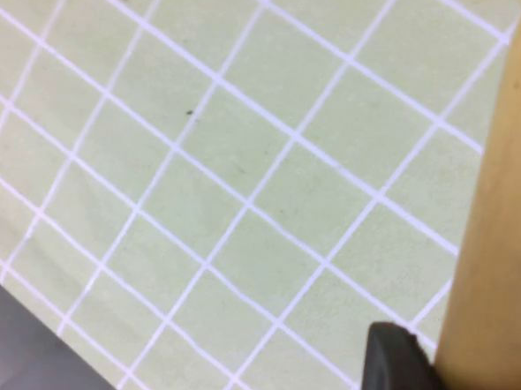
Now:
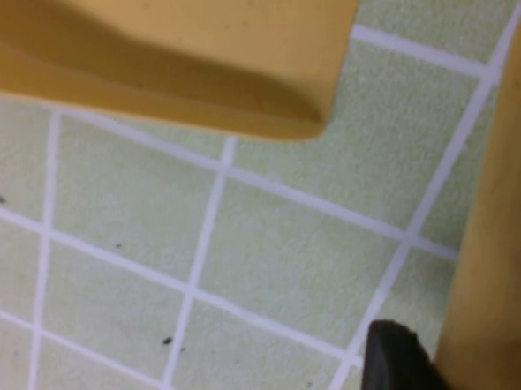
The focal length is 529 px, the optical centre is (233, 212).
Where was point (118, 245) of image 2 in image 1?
[185, 40]
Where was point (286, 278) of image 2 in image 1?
[277, 77]
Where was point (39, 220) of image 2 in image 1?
[142, 15]
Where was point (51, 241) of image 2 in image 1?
[144, 31]
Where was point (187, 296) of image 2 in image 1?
[214, 82]
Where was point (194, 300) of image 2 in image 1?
[217, 86]
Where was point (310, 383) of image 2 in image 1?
[268, 152]
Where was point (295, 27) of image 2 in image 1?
out of view
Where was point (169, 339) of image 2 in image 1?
[191, 111]
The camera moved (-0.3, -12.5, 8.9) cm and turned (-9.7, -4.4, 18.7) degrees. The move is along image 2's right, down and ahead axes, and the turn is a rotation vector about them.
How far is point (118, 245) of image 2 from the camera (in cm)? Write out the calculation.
In image 1: (185, 40)
Lens distortion: small
Corrected for the turn = (185, 40) rotated by (9.7, 4.4, -18.7) degrees = (152, -42)
Disparity in y = -42 - 245 = -287 px
Pixels from centre = -42 - 212 = -254 px
Depth = (focal length · move down - pixels from centre · move ahead) / disparity = (529 · (-12.5) - (-254) · 8.9) / (-287) = (-6612.5 - (-2260.6)) / (-287) = -4351.9 / (-287) = 15.2 cm
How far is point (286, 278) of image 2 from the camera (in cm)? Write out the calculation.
In image 1: (277, 77)
Lens distortion: small
Corrected for the turn = (277, 77) rotated by (9.7, 4.4, -18.7) degrees = (257, -38)
Disparity in y = -38 - 278 = -316 px
Pixels from centre = -38 - 212 = -250 px
Depth = (focal length · move down - pixels from centre · move ahead) / disparity = (529 · (-12.5) - (-250) · 8.9) / (-316) = (-6612.5 - (-2225)) / (-316) = -4387.5 / (-316) = 13.9 cm
